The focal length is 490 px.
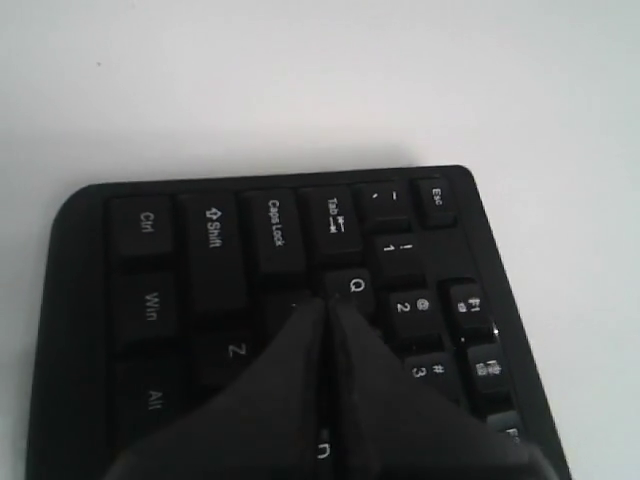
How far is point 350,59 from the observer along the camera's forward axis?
0.693 ft

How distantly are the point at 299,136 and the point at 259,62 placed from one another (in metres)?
0.036

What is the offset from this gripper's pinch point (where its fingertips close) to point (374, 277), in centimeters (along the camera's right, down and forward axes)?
(1.5, -1.6, 3.1)

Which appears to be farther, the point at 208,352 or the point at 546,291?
the point at 546,291

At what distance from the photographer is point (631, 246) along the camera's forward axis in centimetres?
20.9

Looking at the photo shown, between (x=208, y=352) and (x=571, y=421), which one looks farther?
(x=571, y=421)

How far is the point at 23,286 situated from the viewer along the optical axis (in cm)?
14.3

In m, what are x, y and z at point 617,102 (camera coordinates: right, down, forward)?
(0.146, -0.057, 0.244)

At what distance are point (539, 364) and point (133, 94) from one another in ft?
0.570

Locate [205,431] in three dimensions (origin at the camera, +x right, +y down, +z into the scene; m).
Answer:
(-0.014, 0.026, 0.060)

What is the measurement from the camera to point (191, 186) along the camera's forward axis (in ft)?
0.499

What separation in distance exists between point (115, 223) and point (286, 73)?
0.096m

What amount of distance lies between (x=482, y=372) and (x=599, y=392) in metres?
0.064

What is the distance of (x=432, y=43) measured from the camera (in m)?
0.228

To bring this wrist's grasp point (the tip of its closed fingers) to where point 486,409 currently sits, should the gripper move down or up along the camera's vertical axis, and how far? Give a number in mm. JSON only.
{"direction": "down", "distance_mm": 20}

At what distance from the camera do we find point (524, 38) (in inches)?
9.68

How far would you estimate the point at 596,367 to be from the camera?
181 mm

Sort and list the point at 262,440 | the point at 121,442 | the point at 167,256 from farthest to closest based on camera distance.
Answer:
the point at 167,256
the point at 121,442
the point at 262,440

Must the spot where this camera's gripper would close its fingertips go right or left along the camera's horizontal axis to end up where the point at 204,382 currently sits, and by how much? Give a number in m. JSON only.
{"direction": "left", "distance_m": 0.031}

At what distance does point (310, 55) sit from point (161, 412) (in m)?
0.148

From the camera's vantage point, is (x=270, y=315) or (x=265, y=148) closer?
(x=270, y=315)

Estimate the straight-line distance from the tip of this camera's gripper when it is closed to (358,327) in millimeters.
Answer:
27

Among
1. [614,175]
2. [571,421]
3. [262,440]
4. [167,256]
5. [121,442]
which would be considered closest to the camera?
[262,440]

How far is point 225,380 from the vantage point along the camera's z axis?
0.422 ft

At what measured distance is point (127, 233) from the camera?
0.456 ft

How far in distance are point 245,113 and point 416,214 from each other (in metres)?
0.075

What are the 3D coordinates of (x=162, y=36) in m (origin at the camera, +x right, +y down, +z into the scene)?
(-0.060, -0.071, 0.191)
